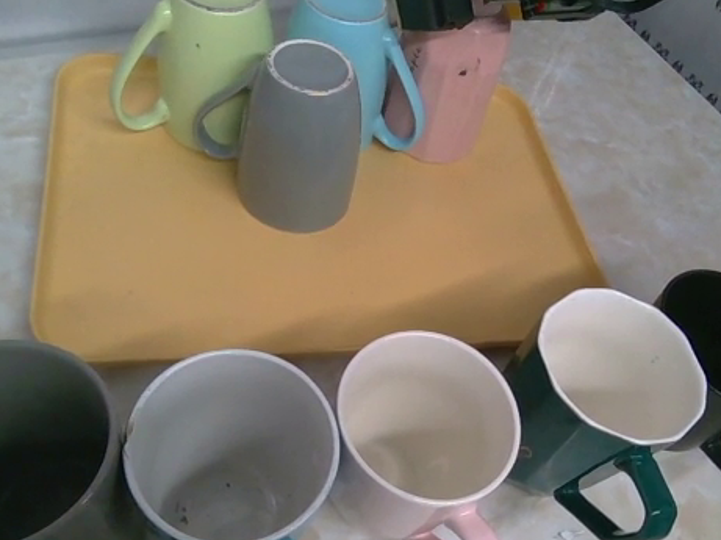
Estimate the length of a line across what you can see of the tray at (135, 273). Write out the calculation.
Actual span: about 38.4 cm
Edges: (43, 204), (590, 249)
Span in pixels = sqrt((590 - 43)^2 + (249 - 204)^2) = 549 px
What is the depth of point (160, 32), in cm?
38.0
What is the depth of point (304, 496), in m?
0.27
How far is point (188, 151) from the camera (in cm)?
44.3
